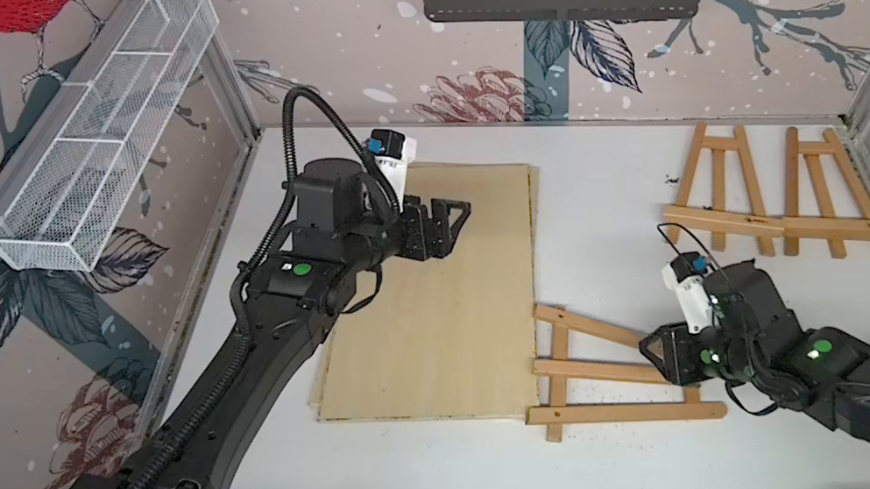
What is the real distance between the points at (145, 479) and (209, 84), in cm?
87.6
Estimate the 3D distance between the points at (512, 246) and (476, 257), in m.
0.062
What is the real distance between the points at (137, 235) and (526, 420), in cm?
63.1
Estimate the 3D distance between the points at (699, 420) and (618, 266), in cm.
25.8
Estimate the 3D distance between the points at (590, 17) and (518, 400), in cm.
64.3
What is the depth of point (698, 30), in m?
1.127
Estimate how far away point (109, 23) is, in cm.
86.6
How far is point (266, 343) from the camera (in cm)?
51.6
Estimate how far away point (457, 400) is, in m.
0.869
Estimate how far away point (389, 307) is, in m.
0.956
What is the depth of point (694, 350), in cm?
72.6
